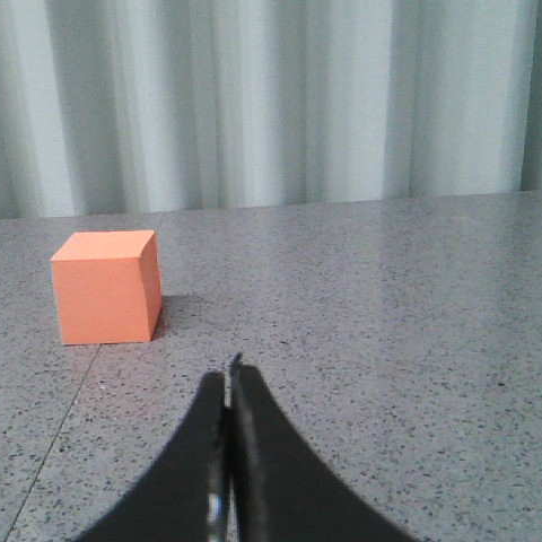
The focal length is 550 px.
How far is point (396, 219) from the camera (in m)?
0.61
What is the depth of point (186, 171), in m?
0.70
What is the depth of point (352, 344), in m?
0.35
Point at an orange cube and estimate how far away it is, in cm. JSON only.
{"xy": [105, 287], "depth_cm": 36.5}
